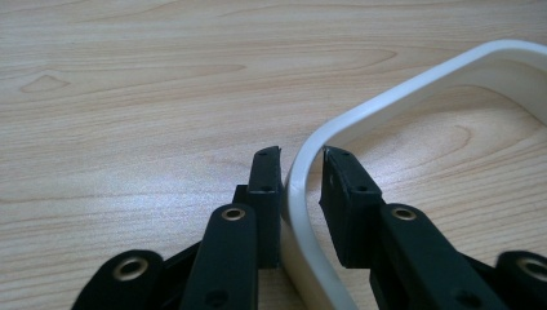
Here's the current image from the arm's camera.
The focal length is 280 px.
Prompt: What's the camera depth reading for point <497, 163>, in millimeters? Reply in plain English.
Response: Estimated at 145 millimetres.

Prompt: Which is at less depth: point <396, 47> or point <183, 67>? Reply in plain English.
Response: Point <183, 67> is nearer the lens.

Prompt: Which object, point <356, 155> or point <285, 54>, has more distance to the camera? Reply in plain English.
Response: point <285, 54>

